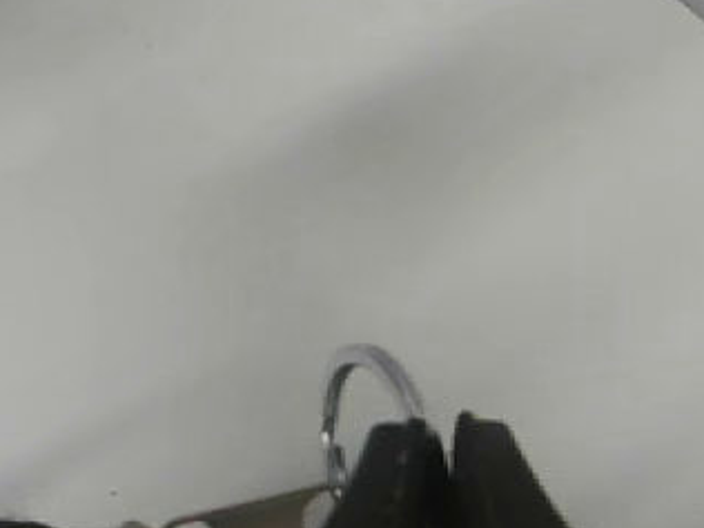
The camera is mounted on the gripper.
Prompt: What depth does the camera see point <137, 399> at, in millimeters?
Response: about 321 millimeters

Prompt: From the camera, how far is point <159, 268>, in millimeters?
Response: about 345 millimeters

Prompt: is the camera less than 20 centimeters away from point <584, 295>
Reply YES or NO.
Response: NO

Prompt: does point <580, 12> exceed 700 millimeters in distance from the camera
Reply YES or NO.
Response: NO

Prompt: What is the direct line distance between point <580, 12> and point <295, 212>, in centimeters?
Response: about 12.5 centimeters

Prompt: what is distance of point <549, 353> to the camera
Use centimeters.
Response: about 30.9 centimeters

